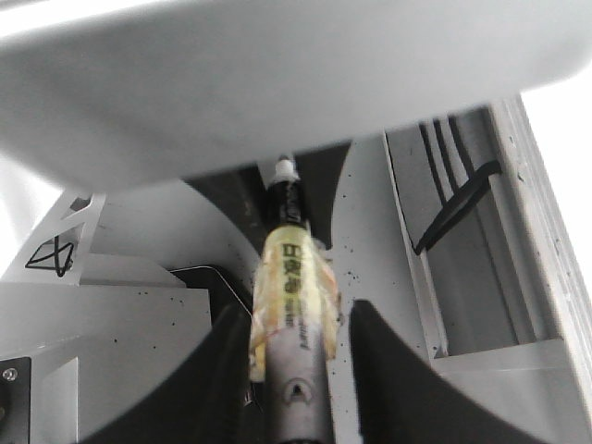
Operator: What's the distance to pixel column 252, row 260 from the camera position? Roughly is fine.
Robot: Around 112cm.
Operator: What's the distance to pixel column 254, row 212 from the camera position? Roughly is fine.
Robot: Around 14cm.
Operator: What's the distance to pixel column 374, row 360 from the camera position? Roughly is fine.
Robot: Around 8cm.
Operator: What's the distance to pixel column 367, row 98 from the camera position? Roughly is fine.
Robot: Around 8cm.
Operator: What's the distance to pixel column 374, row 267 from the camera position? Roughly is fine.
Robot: Around 111cm.
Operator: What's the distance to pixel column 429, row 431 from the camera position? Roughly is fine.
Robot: Around 6cm.
